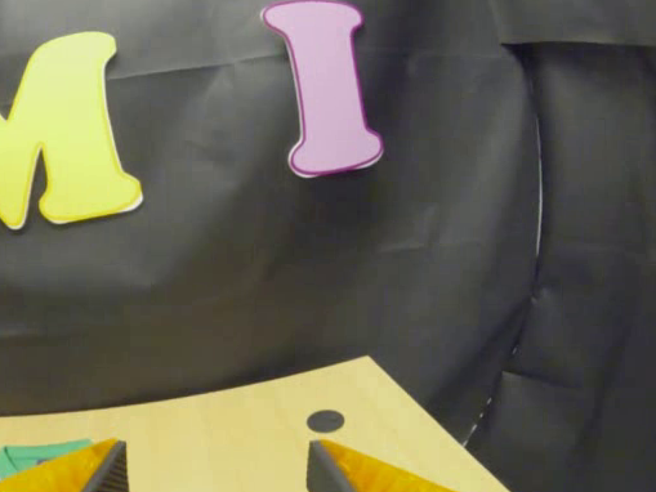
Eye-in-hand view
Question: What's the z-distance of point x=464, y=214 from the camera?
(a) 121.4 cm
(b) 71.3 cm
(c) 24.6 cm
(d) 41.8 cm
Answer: (b) 71.3 cm

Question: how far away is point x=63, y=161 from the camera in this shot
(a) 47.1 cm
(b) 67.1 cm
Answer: (a) 47.1 cm

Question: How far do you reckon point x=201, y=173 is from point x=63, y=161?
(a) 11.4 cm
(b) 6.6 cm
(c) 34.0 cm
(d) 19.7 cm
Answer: (d) 19.7 cm

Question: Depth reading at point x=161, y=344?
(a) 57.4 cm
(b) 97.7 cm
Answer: (a) 57.4 cm

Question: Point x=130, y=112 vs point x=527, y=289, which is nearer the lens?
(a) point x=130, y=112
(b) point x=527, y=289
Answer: (a) point x=130, y=112

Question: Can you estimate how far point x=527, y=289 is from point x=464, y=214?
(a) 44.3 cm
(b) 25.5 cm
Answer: (b) 25.5 cm

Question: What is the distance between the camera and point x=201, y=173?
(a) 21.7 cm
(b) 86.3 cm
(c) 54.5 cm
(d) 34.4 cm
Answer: (c) 54.5 cm

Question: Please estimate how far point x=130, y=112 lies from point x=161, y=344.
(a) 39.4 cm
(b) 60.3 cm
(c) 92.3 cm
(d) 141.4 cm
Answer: (a) 39.4 cm

